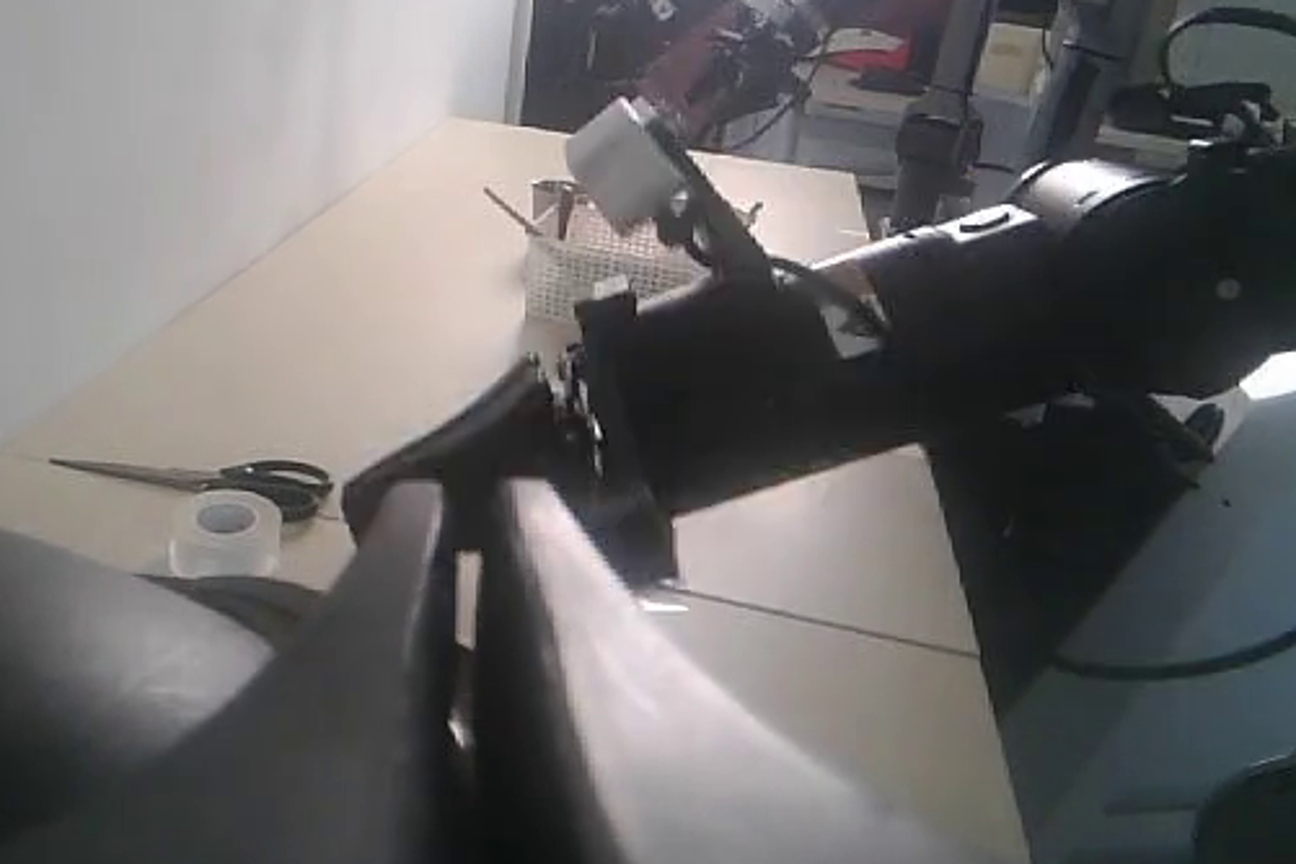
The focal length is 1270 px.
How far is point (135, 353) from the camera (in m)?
1.059
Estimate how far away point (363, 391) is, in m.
1.027
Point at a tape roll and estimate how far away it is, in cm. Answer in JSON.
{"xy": [228, 534], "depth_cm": 79.3}
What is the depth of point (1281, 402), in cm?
110.0
